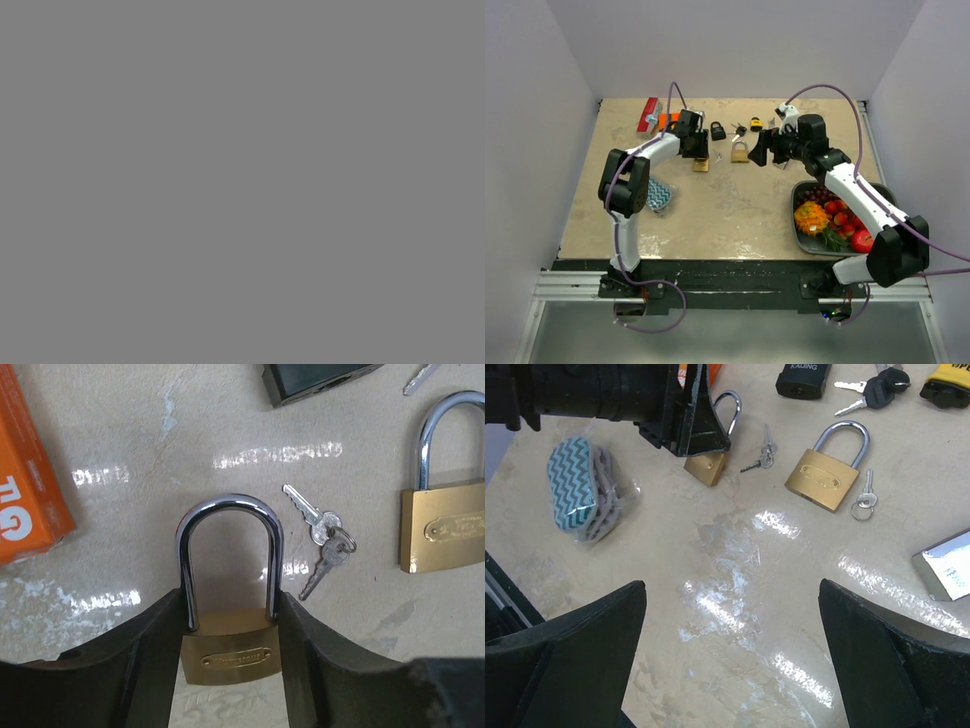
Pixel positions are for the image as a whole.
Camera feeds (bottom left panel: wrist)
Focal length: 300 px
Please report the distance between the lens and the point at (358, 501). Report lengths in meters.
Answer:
About 0.172 m
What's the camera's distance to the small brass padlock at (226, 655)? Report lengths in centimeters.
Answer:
About 14.7 cm
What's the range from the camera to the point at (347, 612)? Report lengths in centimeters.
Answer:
About 19.1 cm
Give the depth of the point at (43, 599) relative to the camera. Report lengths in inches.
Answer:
About 5.9 in
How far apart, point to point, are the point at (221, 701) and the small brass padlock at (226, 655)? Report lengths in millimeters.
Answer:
About 61 mm
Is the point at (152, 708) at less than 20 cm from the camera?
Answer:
Yes
